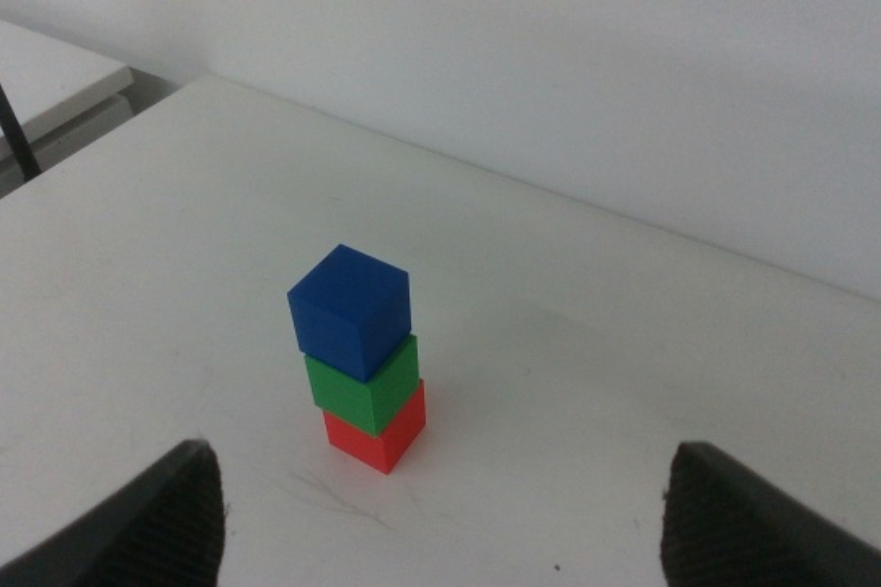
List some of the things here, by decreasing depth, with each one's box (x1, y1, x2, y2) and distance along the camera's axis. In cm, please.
red cube: [323, 380, 426, 474]; 48.1 cm
green cube: [305, 334, 419, 437]; 44.3 cm
blue cube: [287, 245, 411, 382]; 40.3 cm

